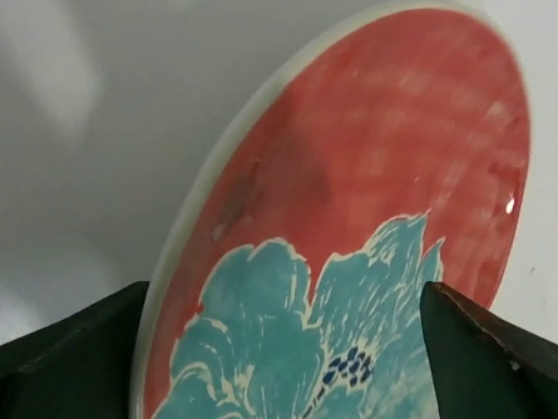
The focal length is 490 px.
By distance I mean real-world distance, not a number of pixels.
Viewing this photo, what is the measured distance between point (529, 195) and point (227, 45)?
21.7cm

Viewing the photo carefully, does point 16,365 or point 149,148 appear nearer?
point 16,365

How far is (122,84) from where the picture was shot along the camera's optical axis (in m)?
0.144

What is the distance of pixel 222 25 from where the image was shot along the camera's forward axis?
153 mm

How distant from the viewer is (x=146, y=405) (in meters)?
0.127

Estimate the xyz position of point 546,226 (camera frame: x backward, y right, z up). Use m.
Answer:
(-0.315, 0.177, -0.011)

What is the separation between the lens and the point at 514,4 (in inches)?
8.73

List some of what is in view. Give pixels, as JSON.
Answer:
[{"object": "red-and-teal plate", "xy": [365, 220]}]

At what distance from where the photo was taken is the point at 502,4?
0.217 m

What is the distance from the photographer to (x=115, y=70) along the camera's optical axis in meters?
0.142

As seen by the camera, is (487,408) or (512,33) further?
(512,33)

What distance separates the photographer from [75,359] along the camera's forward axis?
0.322ft

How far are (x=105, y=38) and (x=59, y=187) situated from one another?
4.4cm

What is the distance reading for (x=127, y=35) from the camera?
0.460 feet

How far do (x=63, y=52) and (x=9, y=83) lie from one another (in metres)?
0.016

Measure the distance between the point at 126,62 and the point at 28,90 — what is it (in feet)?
0.088

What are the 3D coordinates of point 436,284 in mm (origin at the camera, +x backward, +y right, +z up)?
(-135, 45, -21)

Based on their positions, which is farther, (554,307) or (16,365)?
(554,307)
